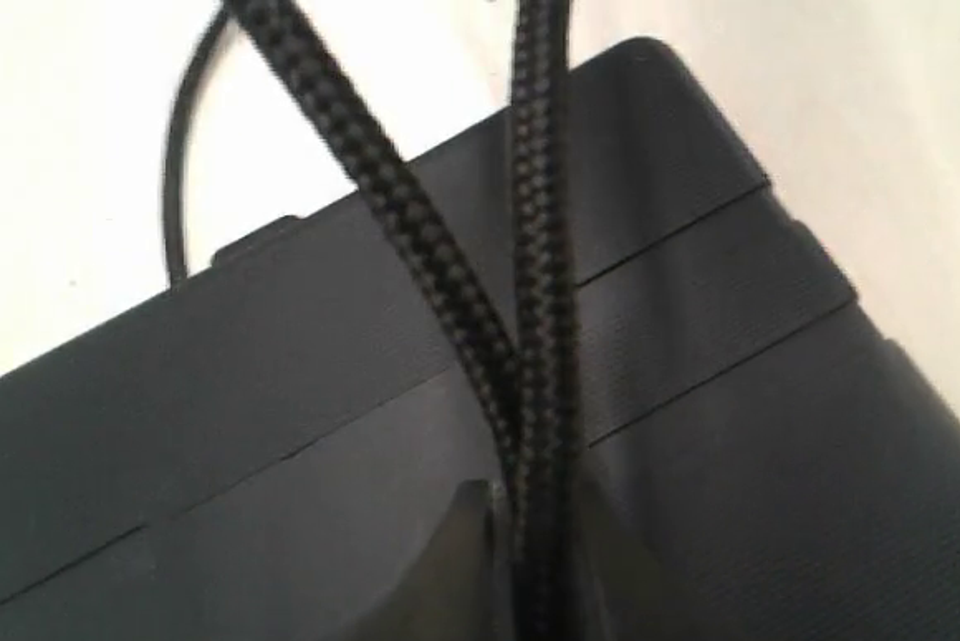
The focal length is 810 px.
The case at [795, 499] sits 3.2 inches from the gripper's fingertips.
